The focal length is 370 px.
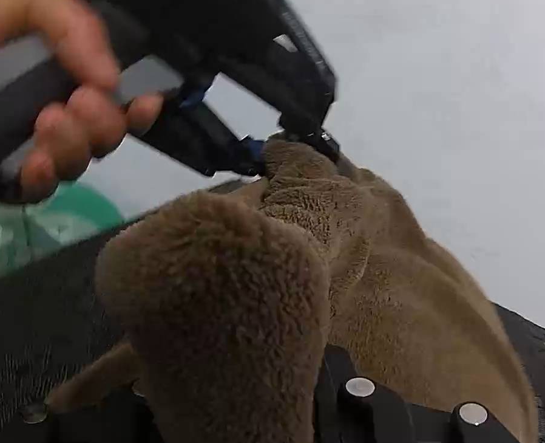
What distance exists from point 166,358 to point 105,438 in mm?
25

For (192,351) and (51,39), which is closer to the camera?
(192,351)

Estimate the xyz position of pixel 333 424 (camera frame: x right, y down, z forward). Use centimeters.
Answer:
(1.5, 4.7, 7.7)

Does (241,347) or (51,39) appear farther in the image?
(51,39)

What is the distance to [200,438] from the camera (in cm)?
6.8

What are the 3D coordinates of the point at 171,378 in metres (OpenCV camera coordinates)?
(-0.019, 0.031, 0.066)

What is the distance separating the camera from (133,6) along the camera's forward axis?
154 mm

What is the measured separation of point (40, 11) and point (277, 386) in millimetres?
166

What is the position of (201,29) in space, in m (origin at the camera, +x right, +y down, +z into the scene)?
(-0.035, -0.096, 0.168)

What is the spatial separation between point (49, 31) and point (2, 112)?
0.143ft

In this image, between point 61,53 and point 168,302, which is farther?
point 61,53

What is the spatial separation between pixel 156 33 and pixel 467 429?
20.1cm

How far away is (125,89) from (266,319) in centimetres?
13.0

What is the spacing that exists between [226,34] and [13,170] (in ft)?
0.396

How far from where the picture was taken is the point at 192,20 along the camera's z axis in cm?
16.3

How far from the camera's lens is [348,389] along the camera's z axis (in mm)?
85

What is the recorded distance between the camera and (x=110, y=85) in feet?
0.454

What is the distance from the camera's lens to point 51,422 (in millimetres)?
65

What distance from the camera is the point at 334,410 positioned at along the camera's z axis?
8.1 cm

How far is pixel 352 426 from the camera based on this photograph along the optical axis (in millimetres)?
77

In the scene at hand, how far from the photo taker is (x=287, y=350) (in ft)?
0.218
